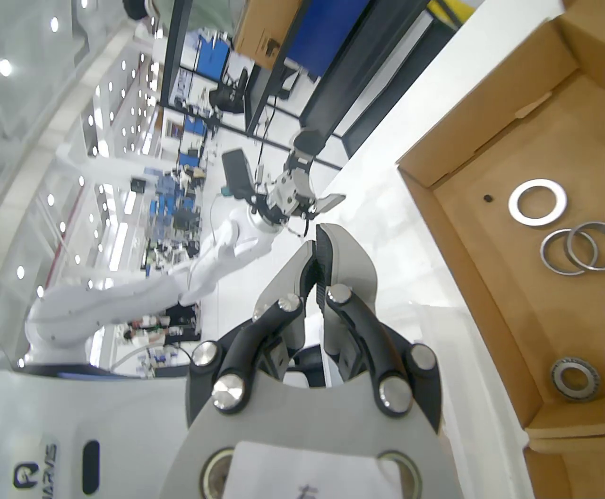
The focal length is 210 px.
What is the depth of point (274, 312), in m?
0.079
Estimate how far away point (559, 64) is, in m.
0.202
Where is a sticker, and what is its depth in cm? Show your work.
Location: (302, 472)
Opposite edges: (229, 470), (400, 470)
Apparent size = 400 - 229 = 171 px
True size ≈ 3.6 cm
Depth = focal length · true size / apparent size = 210 · 3.6 / 171 = 4.4 cm
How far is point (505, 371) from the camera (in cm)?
20.1
